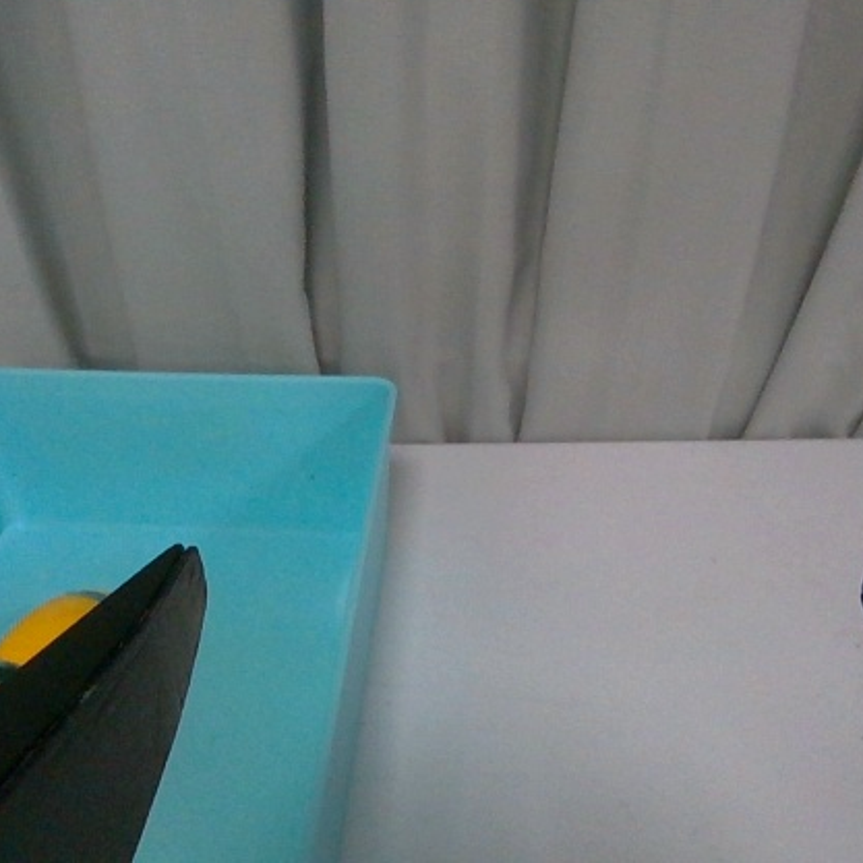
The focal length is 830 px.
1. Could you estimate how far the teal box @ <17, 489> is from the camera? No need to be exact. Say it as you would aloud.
four hundred sixty millimetres
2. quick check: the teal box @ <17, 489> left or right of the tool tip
left
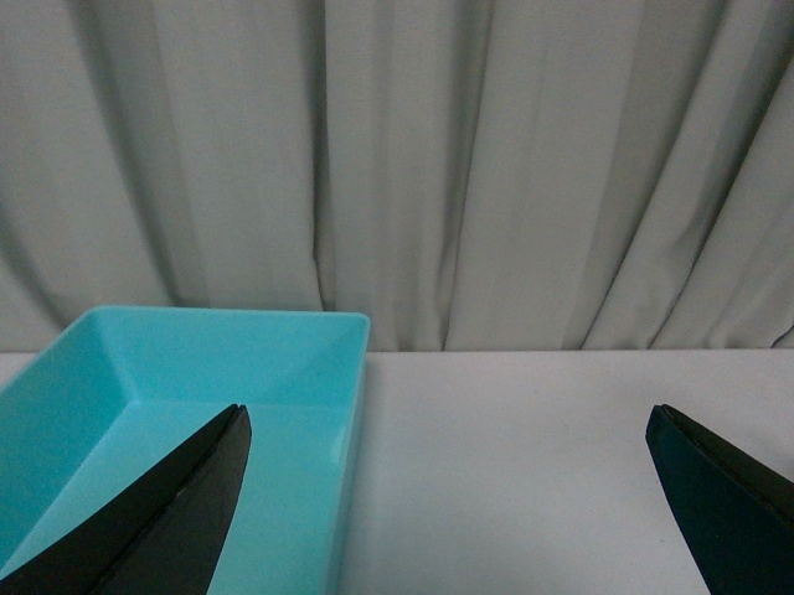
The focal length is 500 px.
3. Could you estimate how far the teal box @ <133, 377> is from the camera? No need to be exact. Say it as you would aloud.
four hundred sixty millimetres
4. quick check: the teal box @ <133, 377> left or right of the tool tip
left
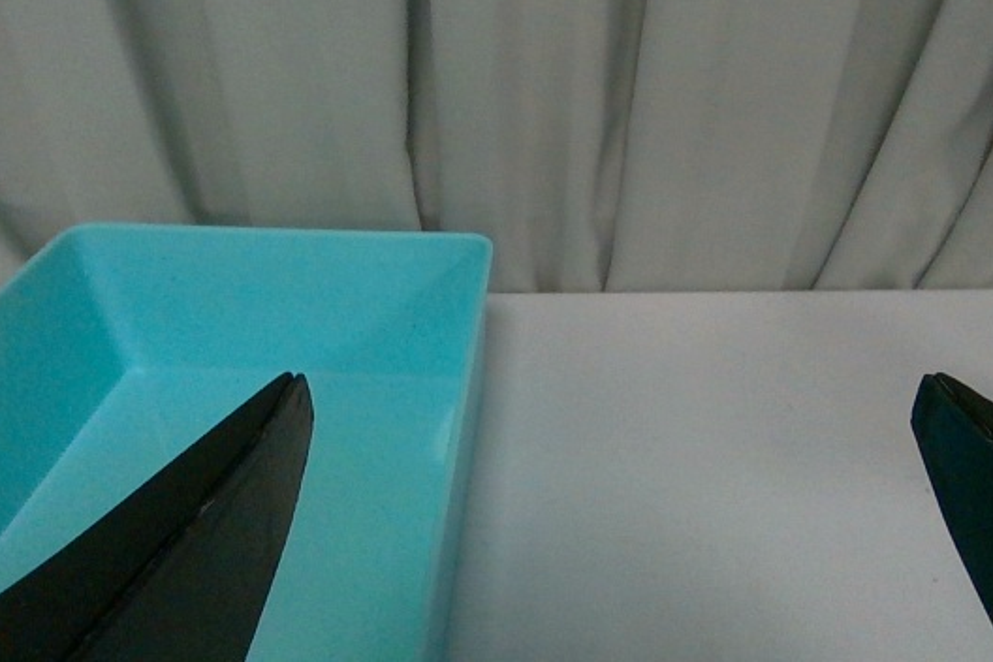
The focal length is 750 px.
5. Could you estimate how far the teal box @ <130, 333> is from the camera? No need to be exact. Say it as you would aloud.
four hundred sixty millimetres
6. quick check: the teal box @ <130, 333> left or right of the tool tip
left
